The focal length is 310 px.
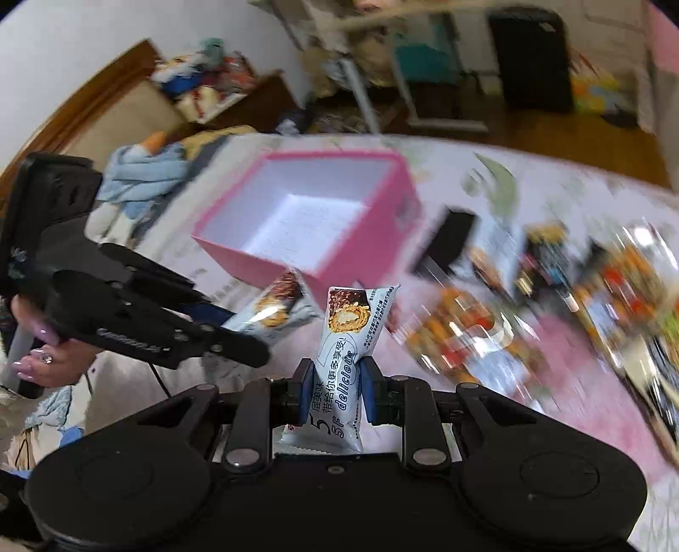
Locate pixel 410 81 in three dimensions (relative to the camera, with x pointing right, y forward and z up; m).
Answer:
(0.360, 1.220, 1.005)

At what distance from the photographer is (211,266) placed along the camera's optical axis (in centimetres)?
58.8

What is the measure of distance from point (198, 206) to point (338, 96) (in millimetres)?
1355

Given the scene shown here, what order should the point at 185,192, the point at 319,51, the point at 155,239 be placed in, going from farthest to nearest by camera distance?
the point at 319,51
the point at 185,192
the point at 155,239

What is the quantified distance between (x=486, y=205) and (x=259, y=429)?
1.413 feet

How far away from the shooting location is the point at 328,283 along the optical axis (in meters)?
0.318

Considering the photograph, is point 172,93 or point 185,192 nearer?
point 185,192

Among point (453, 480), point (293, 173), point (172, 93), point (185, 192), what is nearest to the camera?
point (453, 480)

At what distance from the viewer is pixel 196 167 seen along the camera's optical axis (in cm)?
100.2

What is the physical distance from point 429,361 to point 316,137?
660mm

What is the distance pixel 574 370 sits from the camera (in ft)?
0.784

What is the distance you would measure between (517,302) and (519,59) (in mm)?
1360

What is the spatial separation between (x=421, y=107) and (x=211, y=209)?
127.1 centimetres

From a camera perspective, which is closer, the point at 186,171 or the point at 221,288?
the point at 221,288

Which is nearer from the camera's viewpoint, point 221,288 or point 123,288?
point 123,288

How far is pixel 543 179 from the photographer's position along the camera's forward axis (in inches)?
14.88

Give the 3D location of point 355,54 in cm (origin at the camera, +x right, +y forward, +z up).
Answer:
(11.1, 128.8, 123.7)

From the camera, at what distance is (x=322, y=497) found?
4.8 centimetres

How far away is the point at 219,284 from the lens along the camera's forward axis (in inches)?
21.42

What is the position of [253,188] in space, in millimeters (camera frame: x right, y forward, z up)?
(-144, 533, 188)

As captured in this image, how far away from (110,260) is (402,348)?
29.2 centimetres

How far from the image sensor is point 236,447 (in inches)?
2.38

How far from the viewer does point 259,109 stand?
121.0 cm
